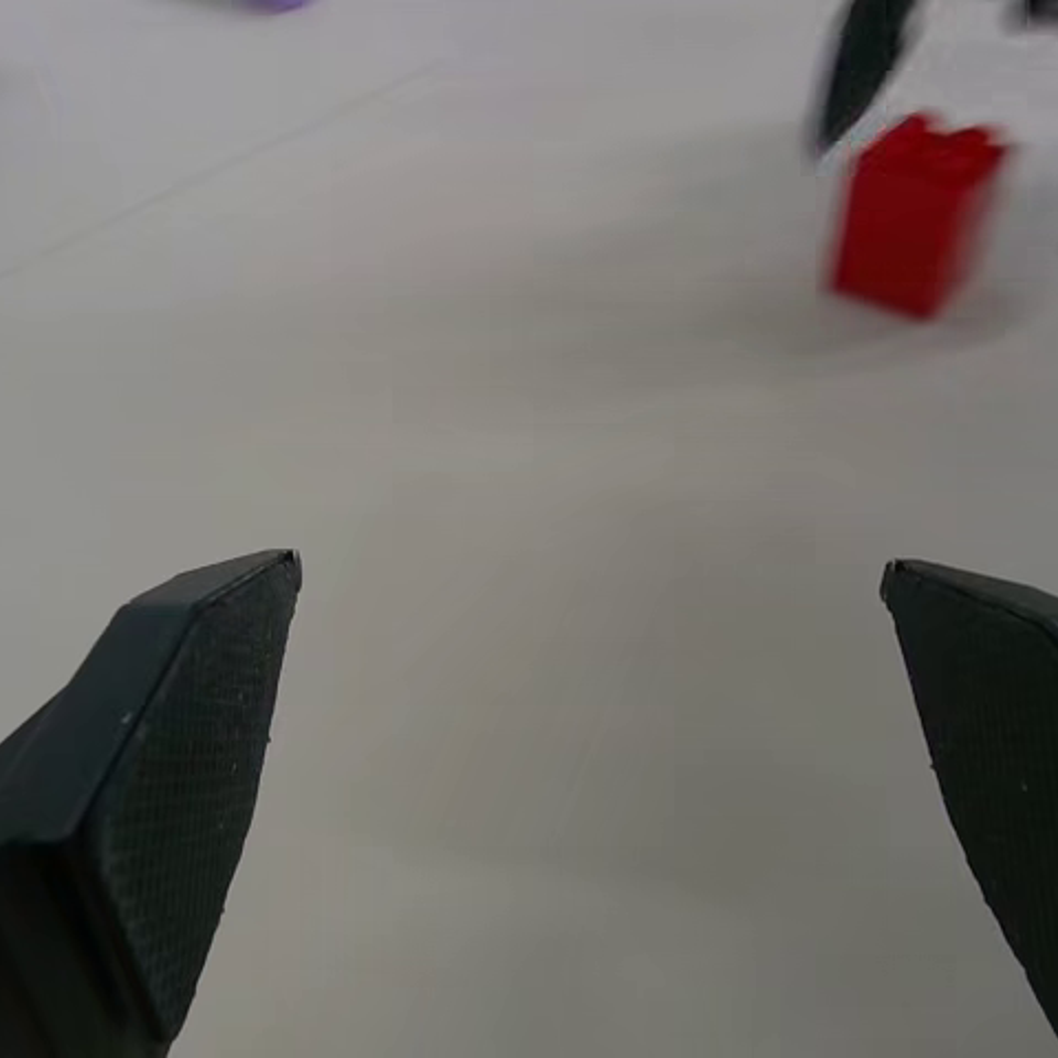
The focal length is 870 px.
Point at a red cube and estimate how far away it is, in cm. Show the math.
Location: (922, 186)
Opposite edges: (885, 305), (939, 130)
Apparent span = √((939 − 885)² + (305 − 130)²) = 183 px
True span ≈ 4.9 cm
Distance from the camera = focal length × true span ÷ apparent span = 870 × 4.9 ÷ 183 = 23.3 cm
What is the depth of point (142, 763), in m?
0.062
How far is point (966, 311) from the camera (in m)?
0.232
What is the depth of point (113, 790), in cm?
5.9
